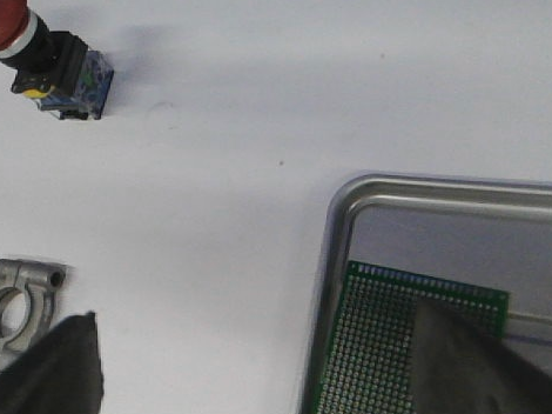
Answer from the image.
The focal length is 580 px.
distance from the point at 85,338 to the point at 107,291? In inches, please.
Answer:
7.1 inches
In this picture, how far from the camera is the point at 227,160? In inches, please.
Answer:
11.1 inches
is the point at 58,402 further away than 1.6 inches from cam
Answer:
Yes
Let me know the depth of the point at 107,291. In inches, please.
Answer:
10.9 inches
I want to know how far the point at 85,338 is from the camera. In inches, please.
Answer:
4.1 inches
